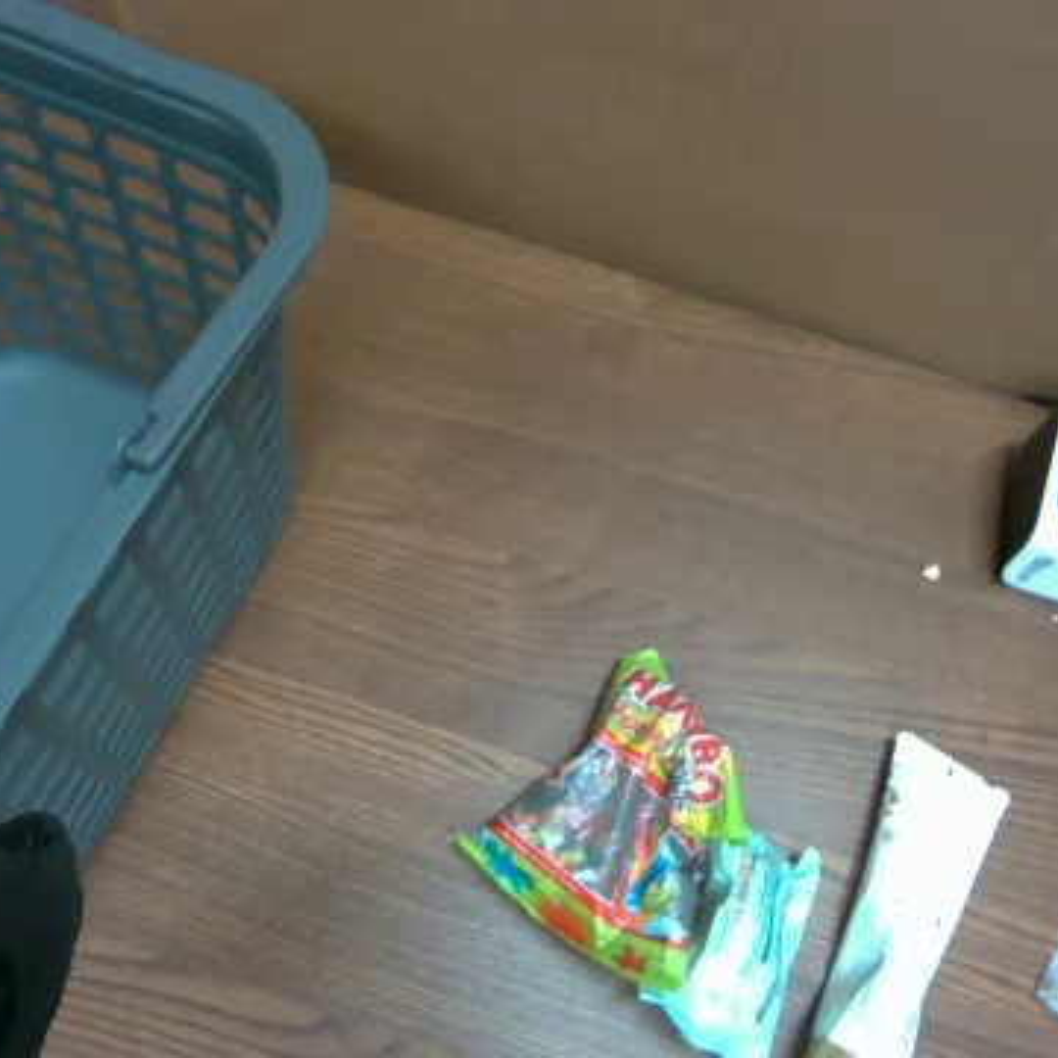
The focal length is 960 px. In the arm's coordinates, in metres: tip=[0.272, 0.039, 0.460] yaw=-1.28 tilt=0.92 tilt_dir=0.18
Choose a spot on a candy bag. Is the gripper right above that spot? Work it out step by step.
Candy bag: at (595, 847)
Spot straight below the gripper: (432, 971)
Offset right in the picture ≈ 0.082 m
Offset up in the picture ≈ 0.062 m
Picture right, in the arm's axes = (cos(yaw), sin(yaw)) = (cos(-1.28), sin(-1.28)) = (0.287, -0.958)
Picture up, in the arm's axes = (-sin(yaw), cos(yaw)) = (0.958, 0.287)
Move = offset right · picture right + offset up · picture up = 0.082 · (0.287, -0.958) + 0.062 · (0.958, 0.287) = (0.083, -0.061) m
Target = tip + move = (0.272, 0.039) + (0.083, -0.061) = (0.355, -0.022) m
Length of the move = √(0.083² + (-0.061)²) = 0.103 m
Lined up (within 0.02 m)? 0.103 ≥ 0.02, so no
